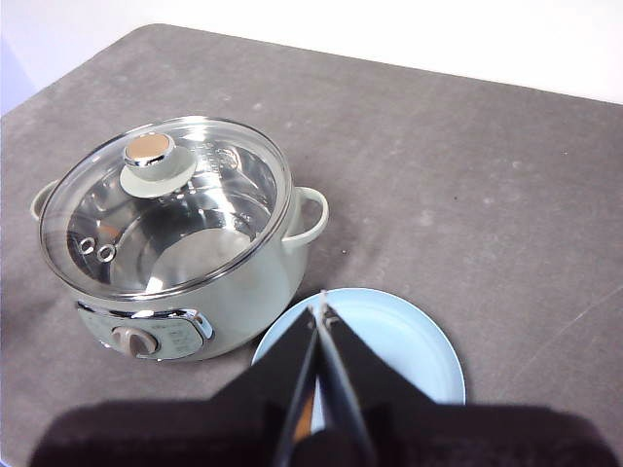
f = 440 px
Operator: What's the camera depth reading for the steamer seen at column 247, row 286? Tell me briefly.
Robot: Roughly 39.8 centimeters.
Operator: What's the camera depth reading for the point at column 600, row 141? Tell me briefly.
Robot: Roughly 61.9 centimeters.
Operator: What's the camera depth reading for the point at column 434, row 326? Tell me briefly.
Robot: Roughly 43.4 centimeters.
Operator: What's the camera depth reading for the plate seen at column 413, row 341? Tell me briefly.
Robot: Roughly 44.5 centimeters.
Operator: What's the camera depth reading for the point at column 584, row 288? Tell me briefly.
Robot: Roughly 47.4 centimeters.
Operator: What's the camera depth reading for the point at column 86, row 384? Tell me briefly.
Robot: Roughly 45.3 centimeters.
Operator: Check whether the distance from the camera to the point at column 28, row 29 exceeds 280 centimeters.
Robot: no
